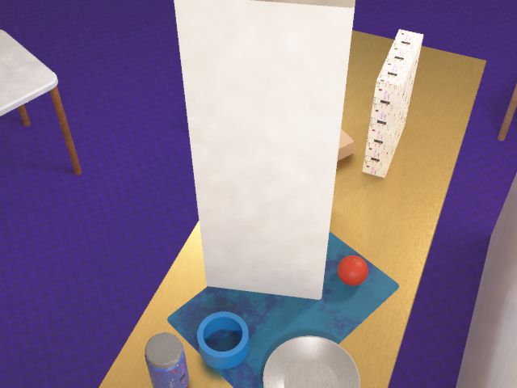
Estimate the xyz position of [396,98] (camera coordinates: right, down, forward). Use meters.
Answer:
(0.293, -0.204, 1.455)

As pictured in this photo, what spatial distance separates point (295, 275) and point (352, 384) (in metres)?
0.235

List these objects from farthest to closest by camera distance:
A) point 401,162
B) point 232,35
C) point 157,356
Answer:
point 401,162
point 157,356
point 232,35

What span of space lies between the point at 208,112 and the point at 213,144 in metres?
0.068

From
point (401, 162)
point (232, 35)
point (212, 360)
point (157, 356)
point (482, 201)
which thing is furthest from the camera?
point (482, 201)

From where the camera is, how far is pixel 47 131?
9.215 ft

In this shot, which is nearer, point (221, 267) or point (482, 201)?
point (221, 267)

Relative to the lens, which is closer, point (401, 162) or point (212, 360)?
point (212, 360)

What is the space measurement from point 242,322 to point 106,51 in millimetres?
2158

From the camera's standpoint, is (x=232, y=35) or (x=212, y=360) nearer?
(x=232, y=35)

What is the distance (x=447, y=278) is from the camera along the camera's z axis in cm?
231.6

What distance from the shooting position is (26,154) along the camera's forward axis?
2720 mm

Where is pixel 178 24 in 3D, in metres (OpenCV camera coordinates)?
(-0.112, -0.235, 0.950)

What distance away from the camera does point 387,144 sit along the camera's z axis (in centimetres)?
155.8

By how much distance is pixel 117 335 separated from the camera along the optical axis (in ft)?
7.153

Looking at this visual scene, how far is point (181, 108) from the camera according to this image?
2.895 metres

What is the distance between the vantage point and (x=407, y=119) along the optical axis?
177.6 cm

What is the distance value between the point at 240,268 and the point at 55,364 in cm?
102.2

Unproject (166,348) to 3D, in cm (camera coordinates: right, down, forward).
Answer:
(-16.1, 27.2, 120.2)

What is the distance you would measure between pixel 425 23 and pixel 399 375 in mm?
1862

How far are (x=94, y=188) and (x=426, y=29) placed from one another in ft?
5.725

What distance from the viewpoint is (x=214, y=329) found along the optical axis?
53.53 inches

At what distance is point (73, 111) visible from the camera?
9.481 feet
